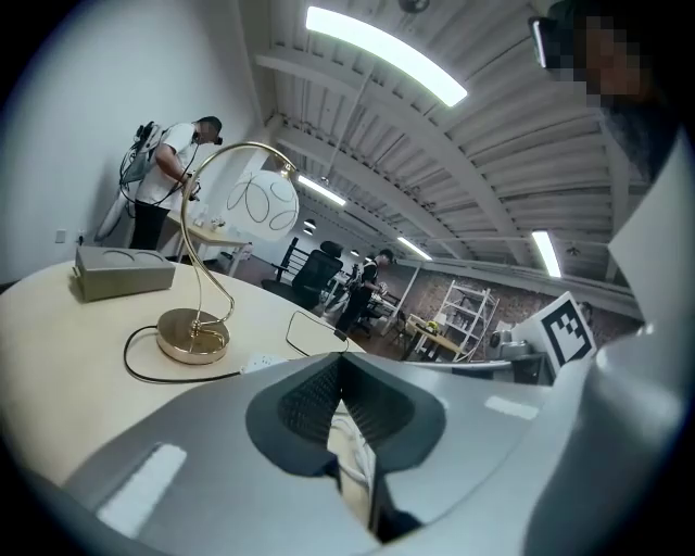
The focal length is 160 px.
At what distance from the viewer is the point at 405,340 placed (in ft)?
11.163

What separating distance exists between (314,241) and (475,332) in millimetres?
4632

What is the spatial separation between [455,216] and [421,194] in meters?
0.826

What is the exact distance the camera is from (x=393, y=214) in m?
4.040

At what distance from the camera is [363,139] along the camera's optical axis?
2107 millimetres

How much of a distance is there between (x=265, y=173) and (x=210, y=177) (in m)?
2.528

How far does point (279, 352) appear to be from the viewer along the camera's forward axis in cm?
37.8

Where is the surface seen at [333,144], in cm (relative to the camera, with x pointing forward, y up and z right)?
(248.8, 236.2, -18.9)

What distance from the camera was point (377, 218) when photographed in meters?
4.554

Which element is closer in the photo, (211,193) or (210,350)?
(210,350)

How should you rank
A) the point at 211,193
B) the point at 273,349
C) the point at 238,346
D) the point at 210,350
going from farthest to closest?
the point at 211,193 > the point at 273,349 > the point at 238,346 > the point at 210,350

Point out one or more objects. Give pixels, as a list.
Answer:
- lamp [194, 335]

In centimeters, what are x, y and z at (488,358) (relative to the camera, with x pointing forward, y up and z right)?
(243.0, -165.0, 284.9)

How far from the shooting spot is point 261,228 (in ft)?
0.784

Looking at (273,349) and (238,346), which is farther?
(273,349)

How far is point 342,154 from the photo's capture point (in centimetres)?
256.7

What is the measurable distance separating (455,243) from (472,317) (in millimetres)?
1754

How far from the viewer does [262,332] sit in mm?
421
